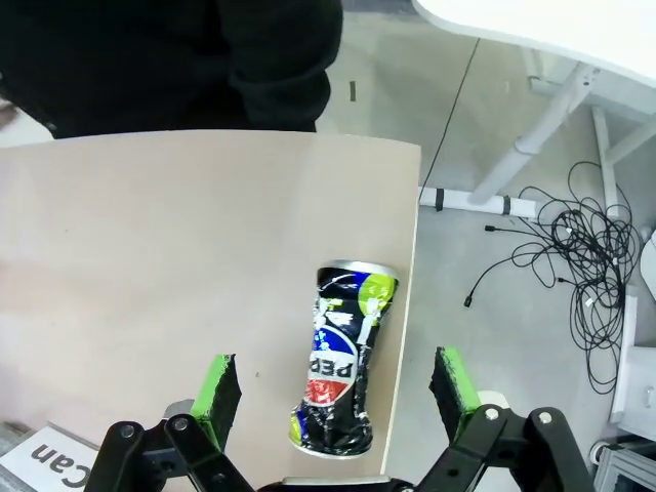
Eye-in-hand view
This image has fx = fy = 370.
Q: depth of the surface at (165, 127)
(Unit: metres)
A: 0.32 m
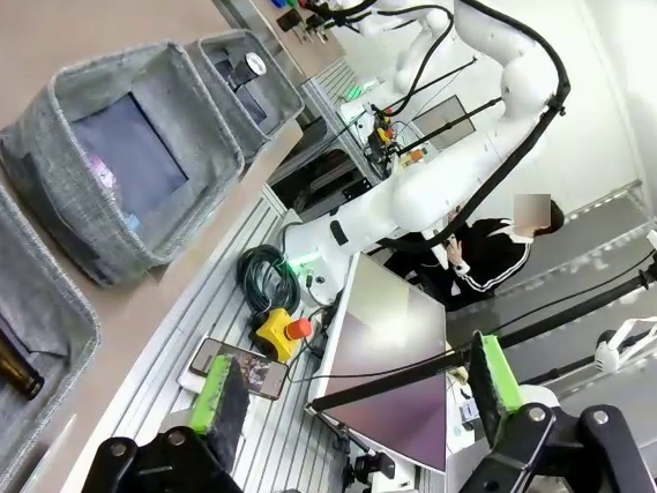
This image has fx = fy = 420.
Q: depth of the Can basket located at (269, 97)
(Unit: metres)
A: 0.91 m
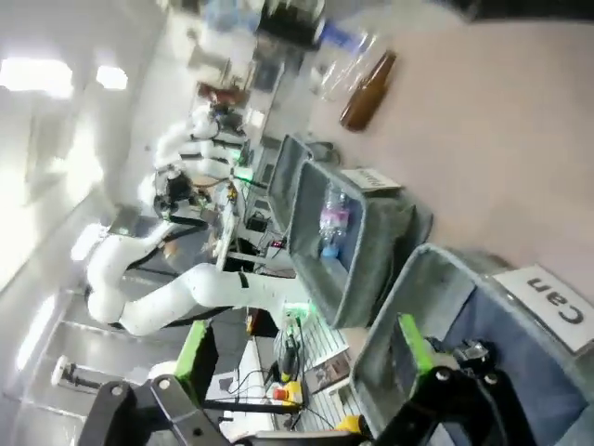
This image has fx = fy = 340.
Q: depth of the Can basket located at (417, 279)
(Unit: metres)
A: 0.37 m
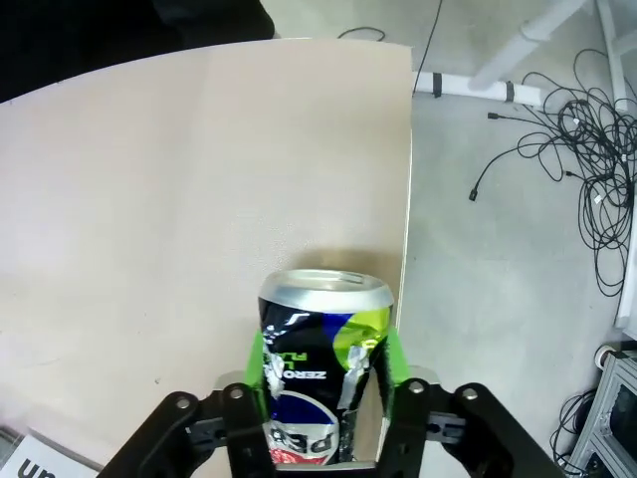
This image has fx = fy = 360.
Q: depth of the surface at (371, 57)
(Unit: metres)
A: 0.15 m
